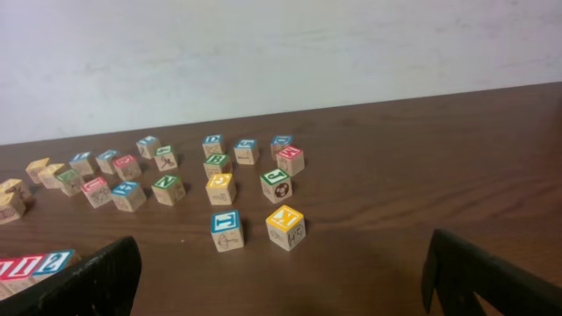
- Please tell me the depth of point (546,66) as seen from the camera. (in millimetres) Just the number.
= 563
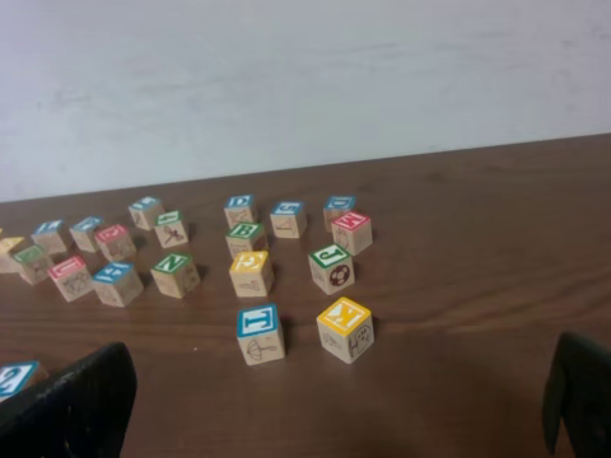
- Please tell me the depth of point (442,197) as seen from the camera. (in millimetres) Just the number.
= 482
